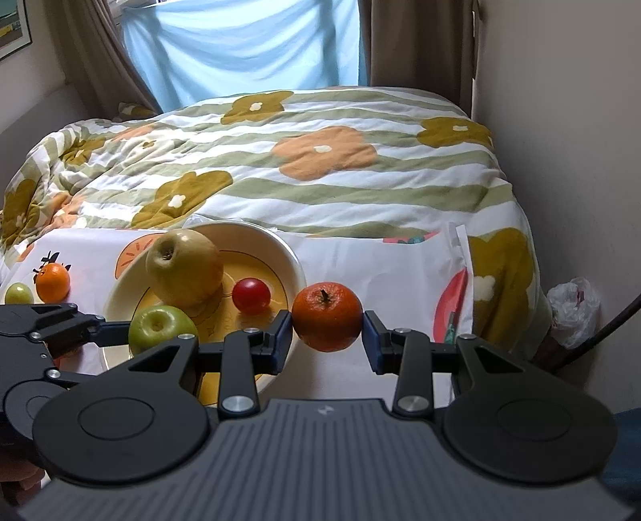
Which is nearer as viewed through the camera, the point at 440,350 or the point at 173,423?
the point at 173,423

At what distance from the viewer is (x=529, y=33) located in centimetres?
54.2

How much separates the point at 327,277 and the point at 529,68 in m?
0.879

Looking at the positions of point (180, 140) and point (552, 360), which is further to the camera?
point (180, 140)

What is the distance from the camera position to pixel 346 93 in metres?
0.997

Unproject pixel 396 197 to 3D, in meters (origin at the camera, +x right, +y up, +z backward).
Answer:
(0.153, 0.102, -0.614)

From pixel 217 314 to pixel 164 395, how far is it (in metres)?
0.205

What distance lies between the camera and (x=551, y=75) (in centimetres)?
50.9

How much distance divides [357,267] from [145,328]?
0.624ft

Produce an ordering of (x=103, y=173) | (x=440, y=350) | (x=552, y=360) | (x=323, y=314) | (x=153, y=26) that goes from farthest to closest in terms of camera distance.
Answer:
1. (x=153, y=26)
2. (x=103, y=173)
3. (x=552, y=360)
4. (x=323, y=314)
5. (x=440, y=350)

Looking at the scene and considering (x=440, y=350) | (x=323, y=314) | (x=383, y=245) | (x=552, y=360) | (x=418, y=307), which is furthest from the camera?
(x=552, y=360)

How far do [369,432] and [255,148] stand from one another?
854 millimetres

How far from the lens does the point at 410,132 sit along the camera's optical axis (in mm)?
810

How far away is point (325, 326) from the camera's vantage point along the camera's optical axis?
126 mm

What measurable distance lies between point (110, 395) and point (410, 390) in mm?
71

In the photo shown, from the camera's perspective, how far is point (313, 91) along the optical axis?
1.053 metres

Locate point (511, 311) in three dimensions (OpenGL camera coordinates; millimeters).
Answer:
(311, -108, -417)

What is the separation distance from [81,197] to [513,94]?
1.566 metres

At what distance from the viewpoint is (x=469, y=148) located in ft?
2.223

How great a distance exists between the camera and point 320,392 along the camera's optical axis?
0.660 feet

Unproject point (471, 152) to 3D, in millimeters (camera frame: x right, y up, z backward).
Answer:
(370, 233, -658)

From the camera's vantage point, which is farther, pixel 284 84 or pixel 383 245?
pixel 284 84

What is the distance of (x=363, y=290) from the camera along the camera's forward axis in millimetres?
260
